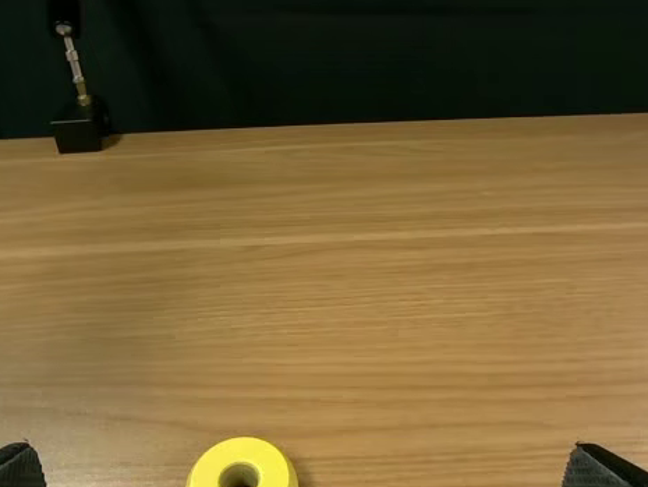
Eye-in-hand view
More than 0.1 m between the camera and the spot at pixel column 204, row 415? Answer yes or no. yes
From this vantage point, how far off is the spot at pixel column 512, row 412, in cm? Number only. 27.9
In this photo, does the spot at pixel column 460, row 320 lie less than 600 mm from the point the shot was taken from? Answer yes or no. yes
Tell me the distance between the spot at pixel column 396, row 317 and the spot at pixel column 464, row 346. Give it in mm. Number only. 46
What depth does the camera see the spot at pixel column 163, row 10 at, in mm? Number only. 661
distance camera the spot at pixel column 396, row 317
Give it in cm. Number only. 34.2
